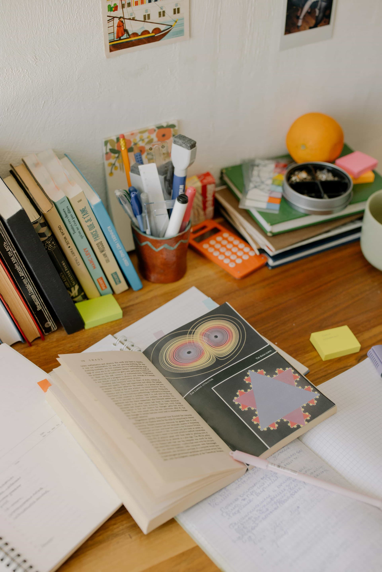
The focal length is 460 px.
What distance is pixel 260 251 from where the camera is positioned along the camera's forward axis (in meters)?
0.99

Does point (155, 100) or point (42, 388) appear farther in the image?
point (155, 100)

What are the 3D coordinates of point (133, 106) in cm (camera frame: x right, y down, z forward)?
(-11, -34, 87)

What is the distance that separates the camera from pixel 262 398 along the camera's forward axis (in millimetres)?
691

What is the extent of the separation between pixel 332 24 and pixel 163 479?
0.94 meters

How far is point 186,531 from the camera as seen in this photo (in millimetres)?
592

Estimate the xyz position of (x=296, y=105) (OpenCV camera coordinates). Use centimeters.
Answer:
(24, -41, 105)

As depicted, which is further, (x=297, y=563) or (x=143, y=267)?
(x=143, y=267)

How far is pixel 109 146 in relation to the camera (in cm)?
88

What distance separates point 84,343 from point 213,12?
25.2 inches

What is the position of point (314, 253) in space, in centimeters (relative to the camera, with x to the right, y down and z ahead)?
(27, -7, 101)

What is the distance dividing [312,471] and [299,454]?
1.1 inches

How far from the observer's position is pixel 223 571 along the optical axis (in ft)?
1.84

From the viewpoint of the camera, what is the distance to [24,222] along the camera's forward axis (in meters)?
0.70

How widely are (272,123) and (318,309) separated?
0.46 m

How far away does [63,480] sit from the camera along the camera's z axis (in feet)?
2.03

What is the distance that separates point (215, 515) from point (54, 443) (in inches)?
9.7

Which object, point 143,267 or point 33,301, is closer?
point 33,301

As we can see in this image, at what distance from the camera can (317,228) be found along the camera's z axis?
971mm

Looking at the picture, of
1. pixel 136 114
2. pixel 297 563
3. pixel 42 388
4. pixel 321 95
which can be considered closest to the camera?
pixel 297 563

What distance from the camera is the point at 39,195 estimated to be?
2.48ft

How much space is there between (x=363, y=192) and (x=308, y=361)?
44cm

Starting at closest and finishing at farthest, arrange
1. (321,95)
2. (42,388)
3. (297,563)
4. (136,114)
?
(297,563) → (42,388) → (136,114) → (321,95)
